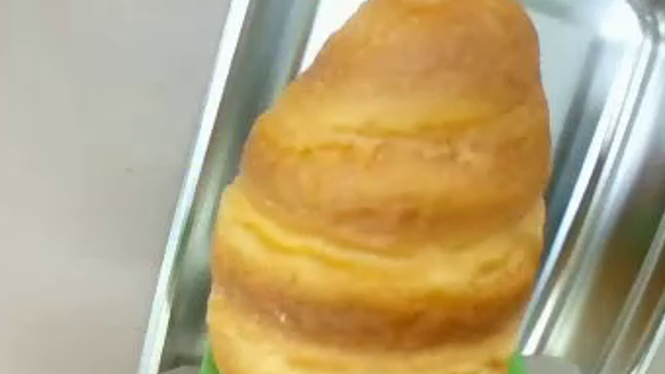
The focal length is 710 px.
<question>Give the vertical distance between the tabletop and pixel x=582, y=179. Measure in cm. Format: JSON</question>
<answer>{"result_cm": 0.0}</answer>
